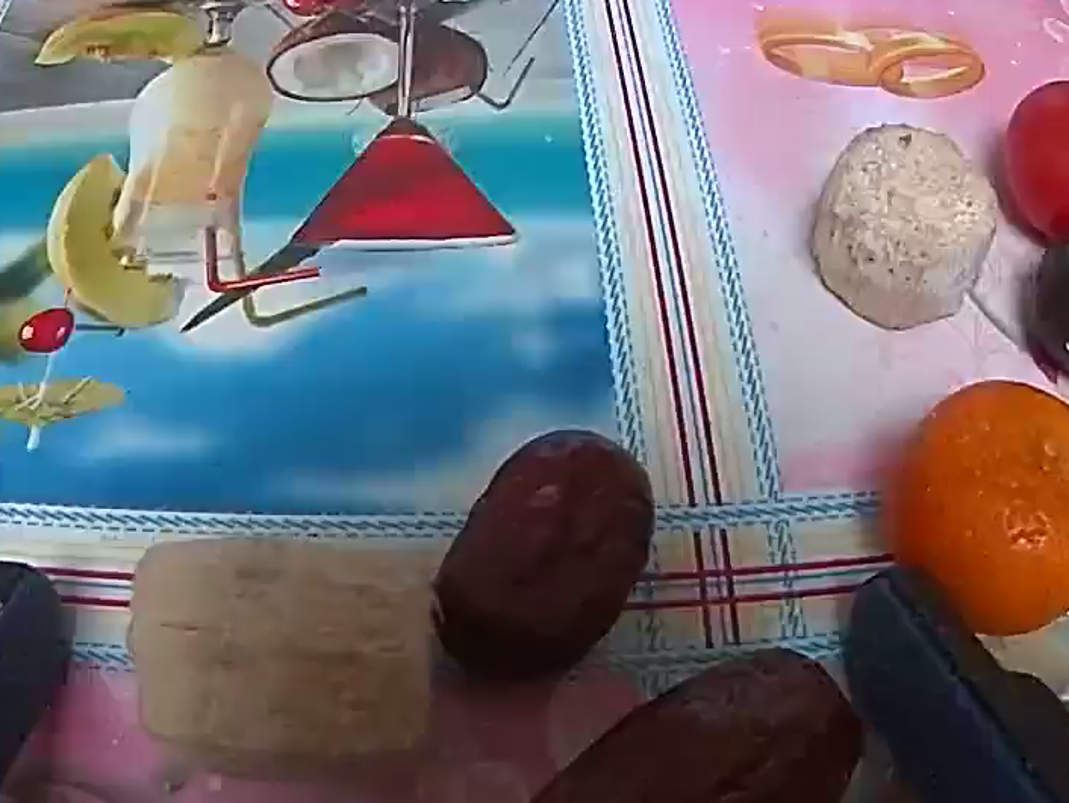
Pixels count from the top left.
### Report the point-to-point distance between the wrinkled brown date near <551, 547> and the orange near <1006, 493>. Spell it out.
six centimetres

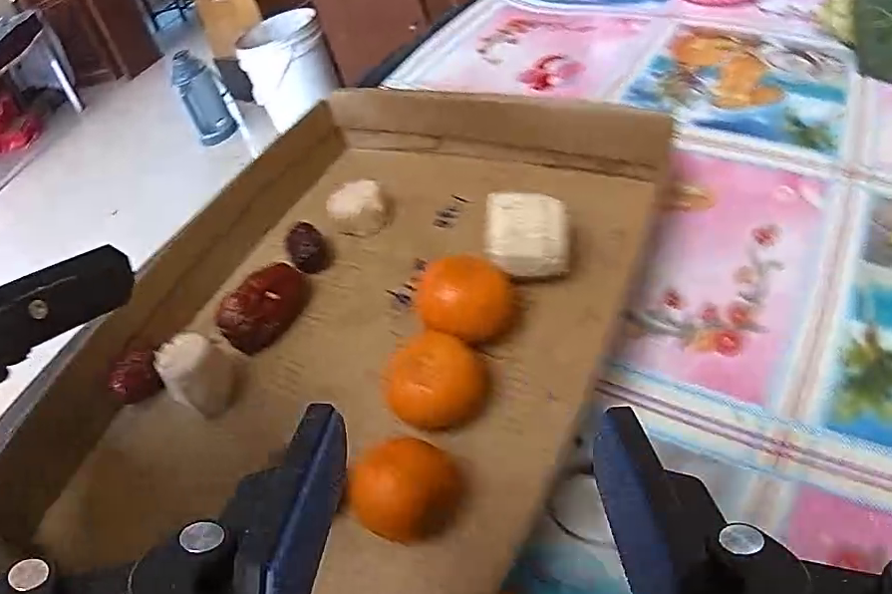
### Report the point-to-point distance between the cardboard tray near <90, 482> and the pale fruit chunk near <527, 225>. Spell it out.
twenty-two centimetres

